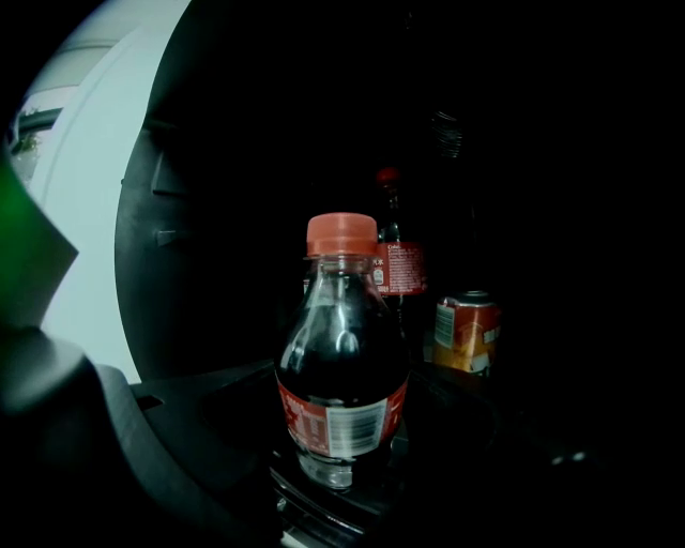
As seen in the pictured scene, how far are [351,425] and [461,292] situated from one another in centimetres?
12.7

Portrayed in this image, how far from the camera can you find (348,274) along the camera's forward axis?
88 mm

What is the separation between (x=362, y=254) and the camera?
0.087 meters

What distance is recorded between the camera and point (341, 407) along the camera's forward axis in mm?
71

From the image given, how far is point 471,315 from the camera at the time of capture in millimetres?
106

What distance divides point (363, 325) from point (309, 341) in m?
0.030

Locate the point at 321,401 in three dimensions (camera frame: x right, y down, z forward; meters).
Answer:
(-0.011, 0.068, 0.073)

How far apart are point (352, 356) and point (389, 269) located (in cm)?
8.2

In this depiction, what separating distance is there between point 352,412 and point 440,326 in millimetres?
103

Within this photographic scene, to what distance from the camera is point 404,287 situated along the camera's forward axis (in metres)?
0.133

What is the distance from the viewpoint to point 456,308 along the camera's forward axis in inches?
4.53

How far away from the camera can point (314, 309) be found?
0.089 meters

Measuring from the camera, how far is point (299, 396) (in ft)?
0.249

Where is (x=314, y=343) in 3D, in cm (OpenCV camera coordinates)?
(-1.5, 3.6, 8.0)

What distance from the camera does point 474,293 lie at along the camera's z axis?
4.32 inches

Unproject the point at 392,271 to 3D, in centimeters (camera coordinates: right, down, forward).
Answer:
(4.2, -0.3, 13.4)
